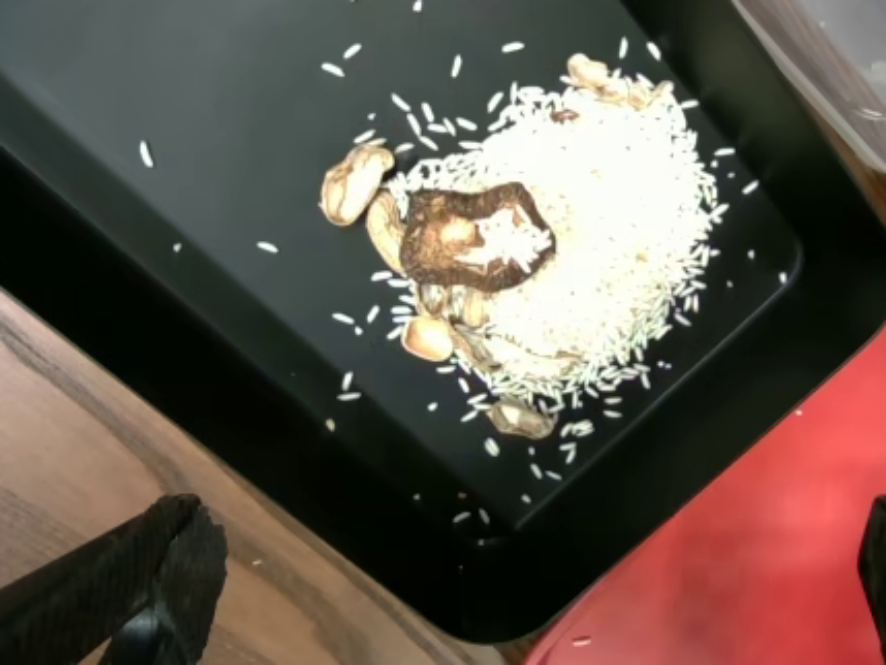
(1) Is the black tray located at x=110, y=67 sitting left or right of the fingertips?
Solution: left
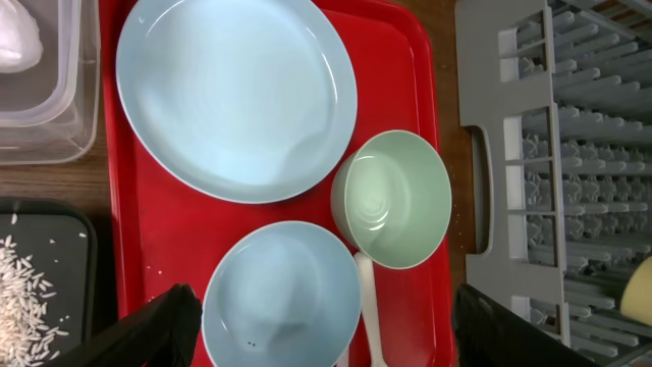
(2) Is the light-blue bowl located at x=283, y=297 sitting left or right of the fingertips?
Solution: left
